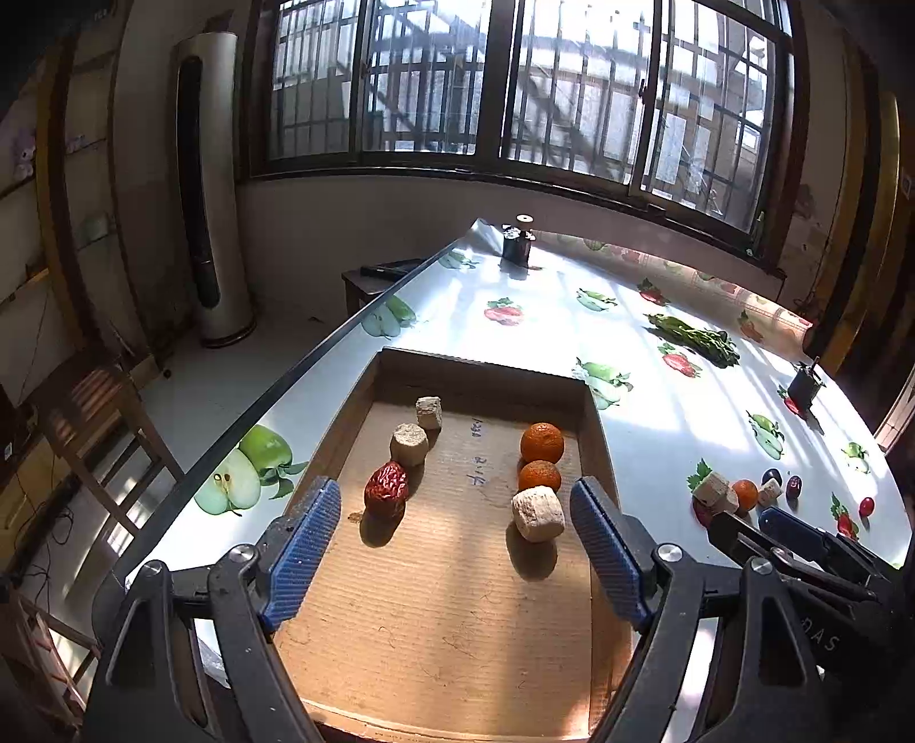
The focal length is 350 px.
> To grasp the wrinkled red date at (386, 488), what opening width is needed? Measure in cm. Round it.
Roughly 3cm.
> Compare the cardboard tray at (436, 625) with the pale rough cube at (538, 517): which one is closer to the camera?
That would be the cardboard tray.
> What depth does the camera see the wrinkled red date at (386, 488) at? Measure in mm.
That's 219mm.
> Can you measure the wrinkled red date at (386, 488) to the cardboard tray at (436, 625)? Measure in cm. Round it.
Best guess: 9cm.
